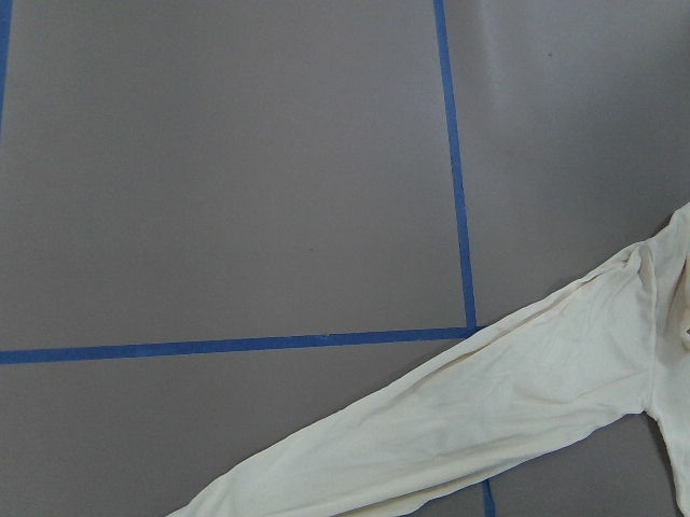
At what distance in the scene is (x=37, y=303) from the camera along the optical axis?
1.274ft

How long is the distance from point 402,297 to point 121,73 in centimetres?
31.4

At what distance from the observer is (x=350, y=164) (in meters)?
0.460

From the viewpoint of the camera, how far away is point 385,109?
1.568 feet

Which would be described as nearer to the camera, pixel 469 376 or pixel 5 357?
pixel 5 357

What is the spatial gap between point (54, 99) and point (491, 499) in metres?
0.501

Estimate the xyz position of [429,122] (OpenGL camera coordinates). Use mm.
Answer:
(81, 135, -484)

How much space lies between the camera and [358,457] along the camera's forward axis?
40.9 cm

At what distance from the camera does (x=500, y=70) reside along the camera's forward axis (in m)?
0.511

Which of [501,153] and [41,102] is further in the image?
[501,153]

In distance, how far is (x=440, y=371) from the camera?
0.435 m

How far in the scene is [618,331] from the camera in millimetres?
477

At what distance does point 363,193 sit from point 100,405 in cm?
27.7

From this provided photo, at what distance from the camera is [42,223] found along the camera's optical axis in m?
0.400

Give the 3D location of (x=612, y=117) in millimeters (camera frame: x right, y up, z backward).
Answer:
(281, 151, -526)

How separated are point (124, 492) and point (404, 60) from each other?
1.471ft

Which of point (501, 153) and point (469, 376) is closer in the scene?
point (469, 376)

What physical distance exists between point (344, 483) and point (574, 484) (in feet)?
0.683

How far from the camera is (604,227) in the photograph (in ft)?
1.636

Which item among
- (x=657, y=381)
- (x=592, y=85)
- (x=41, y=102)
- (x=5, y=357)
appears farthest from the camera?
(x=592, y=85)

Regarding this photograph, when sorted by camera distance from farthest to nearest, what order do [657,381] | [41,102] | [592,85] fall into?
[592,85] > [657,381] > [41,102]

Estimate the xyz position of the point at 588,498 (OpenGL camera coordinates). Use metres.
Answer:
(0.215, -0.210, -0.443)

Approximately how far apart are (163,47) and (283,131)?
129 millimetres
